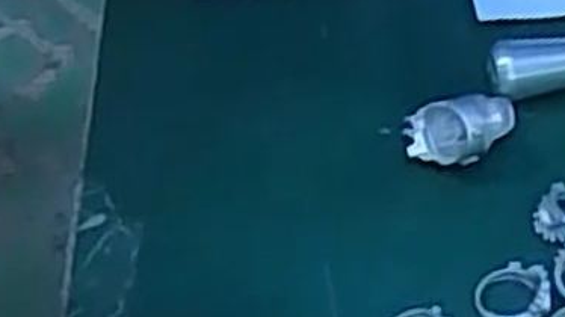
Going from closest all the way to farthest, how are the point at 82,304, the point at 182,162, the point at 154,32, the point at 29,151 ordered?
the point at 82,304 → the point at 182,162 → the point at 154,32 → the point at 29,151

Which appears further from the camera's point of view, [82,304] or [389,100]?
[389,100]

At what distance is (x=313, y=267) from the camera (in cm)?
37.7

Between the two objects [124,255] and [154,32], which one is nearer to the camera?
[124,255]

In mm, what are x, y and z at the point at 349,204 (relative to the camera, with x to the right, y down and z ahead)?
(24, 16, 396)

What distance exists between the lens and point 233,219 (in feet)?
1.323

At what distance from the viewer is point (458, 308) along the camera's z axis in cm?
35.1

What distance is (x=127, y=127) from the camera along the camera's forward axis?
1.455 ft

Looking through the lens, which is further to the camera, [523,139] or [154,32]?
[154,32]

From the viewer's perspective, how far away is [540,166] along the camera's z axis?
39.4 centimetres

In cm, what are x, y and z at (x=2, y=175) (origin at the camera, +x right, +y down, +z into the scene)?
(-35.8, 2.2, 145.1)

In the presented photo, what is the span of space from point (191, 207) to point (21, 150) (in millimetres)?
1146

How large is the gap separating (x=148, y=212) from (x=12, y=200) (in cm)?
104.7

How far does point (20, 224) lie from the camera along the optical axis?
1.393m

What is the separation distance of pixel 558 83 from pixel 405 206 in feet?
0.248

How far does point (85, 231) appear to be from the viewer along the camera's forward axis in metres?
0.402

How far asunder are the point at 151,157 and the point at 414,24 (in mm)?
120

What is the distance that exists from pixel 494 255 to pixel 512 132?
0.192 feet

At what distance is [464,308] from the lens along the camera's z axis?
1.154ft

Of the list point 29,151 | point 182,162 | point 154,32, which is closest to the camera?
point 182,162

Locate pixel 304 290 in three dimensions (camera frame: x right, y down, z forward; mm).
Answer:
(7, 44, 371)

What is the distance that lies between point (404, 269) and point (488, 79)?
0.084 metres

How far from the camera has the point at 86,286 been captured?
386 mm
